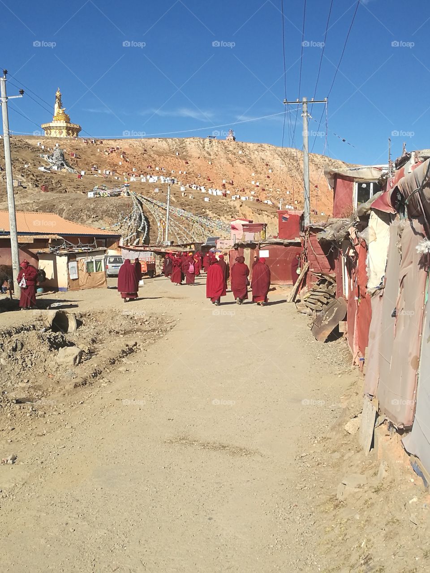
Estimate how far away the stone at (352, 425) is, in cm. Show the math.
Edge pixels: (361, 414), (346, 432)
Real size ≈ 23.5 cm
Size in pixels = √((361 - 346)² + (432 - 414)²) = 23 px
Focal length ≈ 480 px
Distance from the camera = focal length × real size / size in pixels = 480 × 23.5 / 23 = 490.4 cm
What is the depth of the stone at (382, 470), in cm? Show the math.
Edge pixels: (384, 461), (380, 480)
Real size ≈ 15.4 cm
Size in pixels = √((384 - 380)² + (480 - 461)²) = 19 px
Distance from the camera = focal length × real size / size in pixels = 480 × 15.4 / 19 = 389.1 cm
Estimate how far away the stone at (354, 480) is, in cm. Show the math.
Edge pixels: (341, 481), (367, 481)
Real size ≈ 20.6 cm
Size in pixels = 367 - 341 = 26 px
Distance from the camera = focal length × real size / size in pixels = 480 × 20.6 / 26 = 380.3 cm
